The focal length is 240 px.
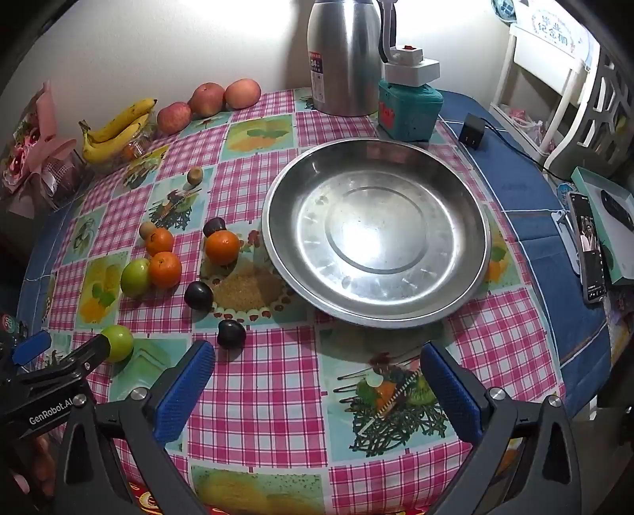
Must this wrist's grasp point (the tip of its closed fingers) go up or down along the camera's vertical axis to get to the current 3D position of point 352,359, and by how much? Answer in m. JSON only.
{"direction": "down", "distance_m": 0.035}

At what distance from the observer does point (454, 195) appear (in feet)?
0.786

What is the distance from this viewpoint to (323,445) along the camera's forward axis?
15.3 centimetres

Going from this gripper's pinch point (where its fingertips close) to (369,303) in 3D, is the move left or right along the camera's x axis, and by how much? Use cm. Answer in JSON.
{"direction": "right", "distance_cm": 4.6}

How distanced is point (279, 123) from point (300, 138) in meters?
0.068

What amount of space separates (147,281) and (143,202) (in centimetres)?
17.4

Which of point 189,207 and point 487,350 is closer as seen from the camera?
point 487,350

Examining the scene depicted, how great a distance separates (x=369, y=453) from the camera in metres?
0.145

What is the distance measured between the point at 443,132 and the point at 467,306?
0.313m

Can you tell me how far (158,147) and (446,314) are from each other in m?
0.562

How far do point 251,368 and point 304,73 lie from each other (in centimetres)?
55.1

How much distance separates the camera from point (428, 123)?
28.0 cm

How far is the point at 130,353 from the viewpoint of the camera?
20.5 cm

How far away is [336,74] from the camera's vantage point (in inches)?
11.21

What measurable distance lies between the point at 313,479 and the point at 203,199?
333 millimetres

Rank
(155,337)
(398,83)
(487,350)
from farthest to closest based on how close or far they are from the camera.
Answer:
(398,83) → (155,337) → (487,350)

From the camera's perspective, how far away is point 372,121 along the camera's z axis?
34.2 cm

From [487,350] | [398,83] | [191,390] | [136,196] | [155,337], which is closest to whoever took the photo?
[191,390]

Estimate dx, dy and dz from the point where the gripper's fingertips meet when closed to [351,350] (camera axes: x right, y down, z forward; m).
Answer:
(0.028, 0.029, 0.066)

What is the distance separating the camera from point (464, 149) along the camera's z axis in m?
0.305

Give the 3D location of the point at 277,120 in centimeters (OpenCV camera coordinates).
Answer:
(-6.7, -26.3, 35.6)

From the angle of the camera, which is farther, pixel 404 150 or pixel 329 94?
pixel 329 94

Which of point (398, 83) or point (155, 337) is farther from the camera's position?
point (398, 83)

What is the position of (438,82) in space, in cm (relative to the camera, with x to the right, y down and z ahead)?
(30.1, -46.9, 40.4)

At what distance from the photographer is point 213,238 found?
0.223 metres

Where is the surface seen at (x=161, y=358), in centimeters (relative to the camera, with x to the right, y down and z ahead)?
(-15.8, 8.8, 20.2)

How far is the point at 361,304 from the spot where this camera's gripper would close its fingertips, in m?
0.091
